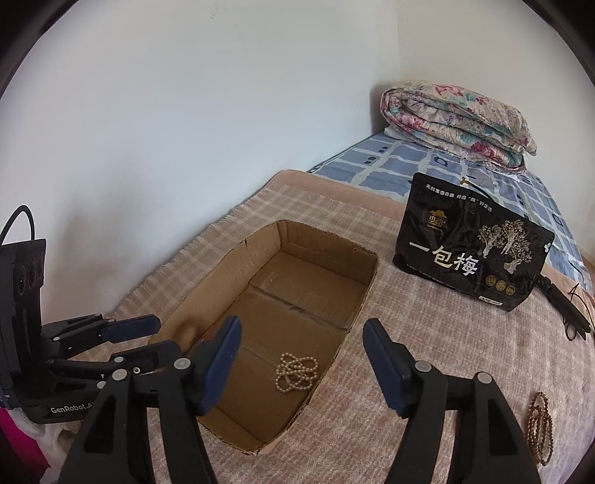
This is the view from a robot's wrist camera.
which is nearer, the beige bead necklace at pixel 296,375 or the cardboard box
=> beige bead necklace
